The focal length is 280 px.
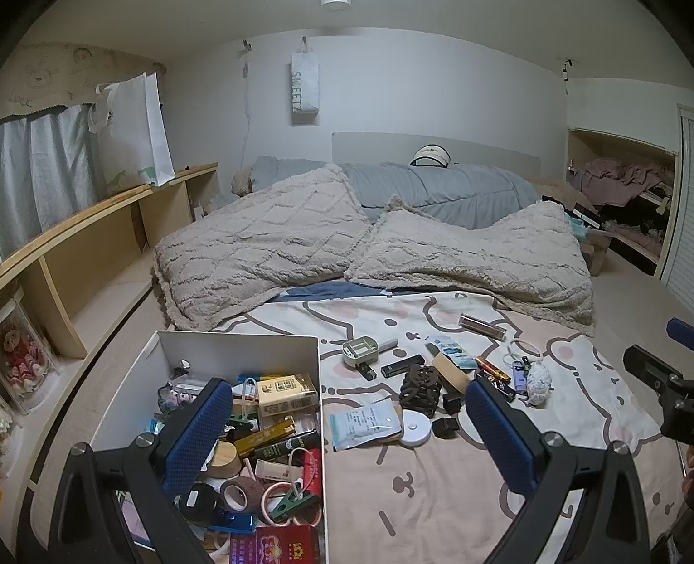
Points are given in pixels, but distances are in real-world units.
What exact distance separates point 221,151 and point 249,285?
2.972 feet

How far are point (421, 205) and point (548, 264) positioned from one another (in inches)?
19.89

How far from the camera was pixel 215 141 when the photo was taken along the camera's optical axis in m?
1.11

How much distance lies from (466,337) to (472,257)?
241mm

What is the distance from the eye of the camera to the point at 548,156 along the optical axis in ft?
3.85

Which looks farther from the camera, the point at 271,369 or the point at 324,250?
the point at 324,250

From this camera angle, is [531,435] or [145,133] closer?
[531,435]

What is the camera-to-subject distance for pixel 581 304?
1.676 feet

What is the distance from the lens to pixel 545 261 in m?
0.59

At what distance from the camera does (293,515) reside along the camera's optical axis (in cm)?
19.4

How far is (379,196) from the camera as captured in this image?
95.1 cm

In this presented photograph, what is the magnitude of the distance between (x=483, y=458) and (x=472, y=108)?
56.00 inches

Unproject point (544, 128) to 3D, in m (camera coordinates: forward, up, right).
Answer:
(1.098, 0.886, 1.100)

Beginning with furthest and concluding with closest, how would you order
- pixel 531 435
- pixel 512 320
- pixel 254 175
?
pixel 254 175
pixel 512 320
pixel 531 435

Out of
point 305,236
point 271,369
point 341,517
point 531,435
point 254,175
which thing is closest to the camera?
point 531,435

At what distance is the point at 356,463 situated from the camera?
30.6 cm

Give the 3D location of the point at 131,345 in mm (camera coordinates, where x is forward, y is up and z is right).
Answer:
(480, -134, -488)

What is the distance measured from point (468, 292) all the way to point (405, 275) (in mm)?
158

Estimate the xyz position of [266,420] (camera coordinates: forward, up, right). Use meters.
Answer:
(0.303, -0.168, -0.100)

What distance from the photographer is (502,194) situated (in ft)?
3.09

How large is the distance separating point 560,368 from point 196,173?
1322 mm

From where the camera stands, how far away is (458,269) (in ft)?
2.06
